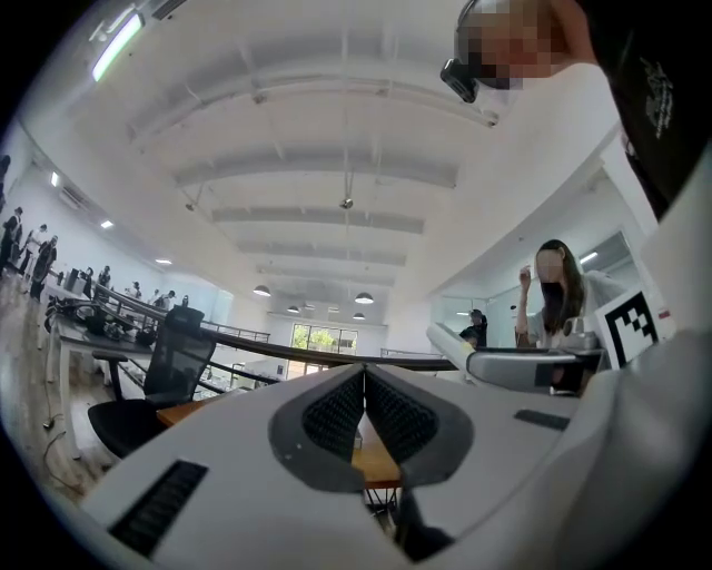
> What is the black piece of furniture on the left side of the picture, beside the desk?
It is a black office chair with a mesh back.
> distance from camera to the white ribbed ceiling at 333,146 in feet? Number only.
7.0
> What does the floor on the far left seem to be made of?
Wood or wood-look planks
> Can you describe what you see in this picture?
A fisheye view past a gripper's closed fingers shows a bright, white-walled workspace with a high ceiling, an office chair and desks on the left, a railing across the middle, and several people around the room.
